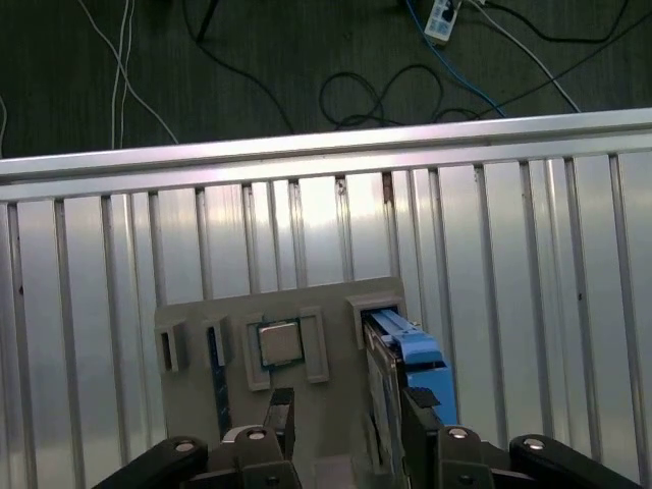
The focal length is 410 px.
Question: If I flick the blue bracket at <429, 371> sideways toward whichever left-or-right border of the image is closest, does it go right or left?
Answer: Right

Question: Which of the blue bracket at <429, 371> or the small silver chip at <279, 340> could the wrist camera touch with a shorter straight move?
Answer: The blue bracket

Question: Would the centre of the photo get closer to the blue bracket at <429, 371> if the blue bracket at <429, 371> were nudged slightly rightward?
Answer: No

